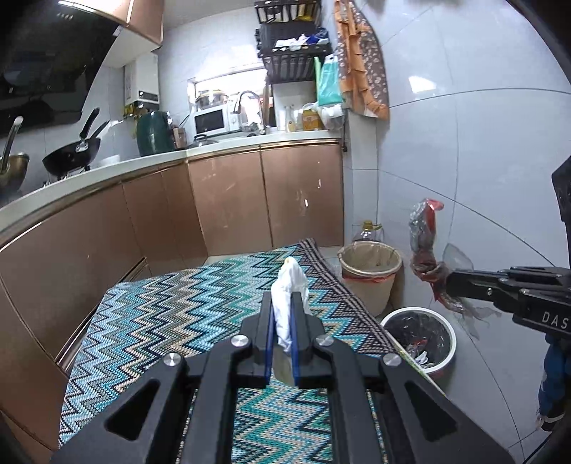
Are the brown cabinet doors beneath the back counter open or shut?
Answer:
The brown cabinet doors beneath the back counter are shut.
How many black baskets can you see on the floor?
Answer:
Just one.
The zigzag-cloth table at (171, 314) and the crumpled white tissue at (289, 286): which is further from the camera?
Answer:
the zigzag-cloth table
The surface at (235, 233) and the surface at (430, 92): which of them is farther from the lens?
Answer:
the surface at (235, 233)
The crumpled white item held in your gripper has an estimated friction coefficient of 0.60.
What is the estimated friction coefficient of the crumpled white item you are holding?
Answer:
0.60
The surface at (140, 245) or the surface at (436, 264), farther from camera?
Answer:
the surface at (140, 245)
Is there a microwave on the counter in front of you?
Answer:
Yes, a white microwave sits on the counter near the window.
